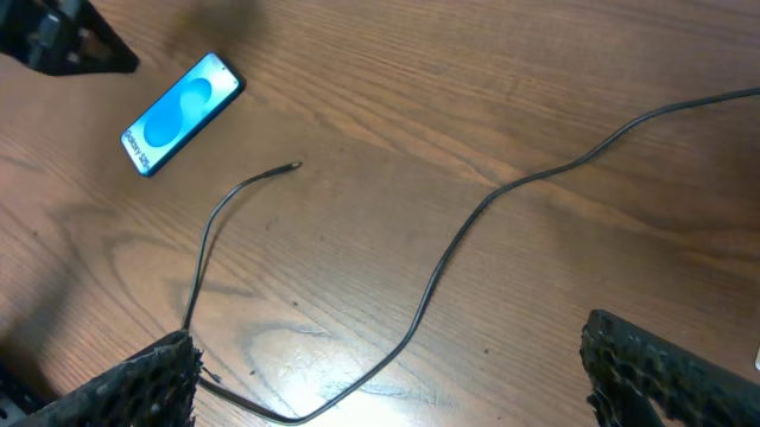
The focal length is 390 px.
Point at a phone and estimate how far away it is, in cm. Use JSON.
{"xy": [209, 87], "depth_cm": 44.0}
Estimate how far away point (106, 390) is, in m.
0.07
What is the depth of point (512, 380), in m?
0.30
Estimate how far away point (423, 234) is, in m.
0.34
